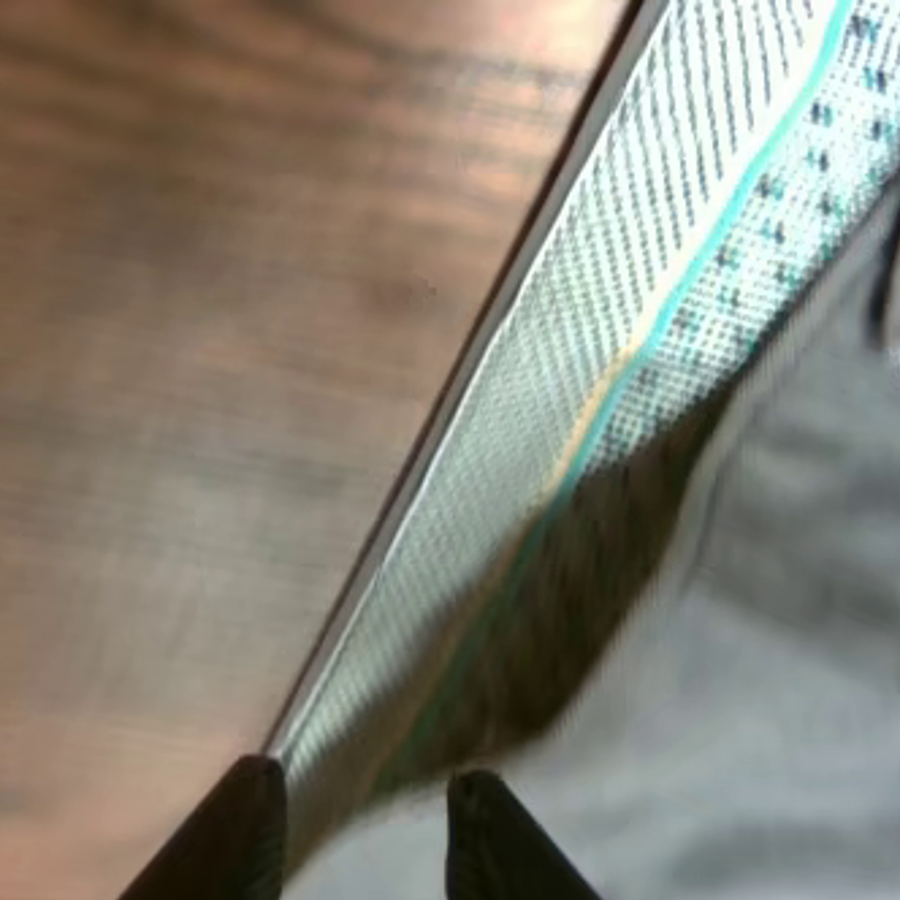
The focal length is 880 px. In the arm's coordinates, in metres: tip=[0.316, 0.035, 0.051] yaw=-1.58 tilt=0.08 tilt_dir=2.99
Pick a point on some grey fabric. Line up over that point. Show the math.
Grey fabric: pixel (885, 768)
Going straight down, the gripper lands at: (370, 517)
Error right in the image ≈ 0.104 m
Error up in the image ≈ -0.059 m
Image right, in the arm's axes = (cos(yaw), sin(yaw)) = (cos(-1.58), sin(-1.58)) = (-0.009, -1.000)
Image up, in the arm's axes = (-sin(yaw), cos(yaw)) = (1.000, -0.009)
Move = error right × image right + error up × image up = 0.104 × (-0.009, -1.000) + (-0.059) × (1.000, -0.009) = (-0.060, -0.103) m
Goal = tip + move = (0.316, 0.035) + (-0.060, -0.103) = (0.256, -0.068) m
Distance to move = √((-0.060)² + (-0.103)²) = 0.119 m
Already lined up (within 0.02 m)? 0.119 ≥ 0.02, so no
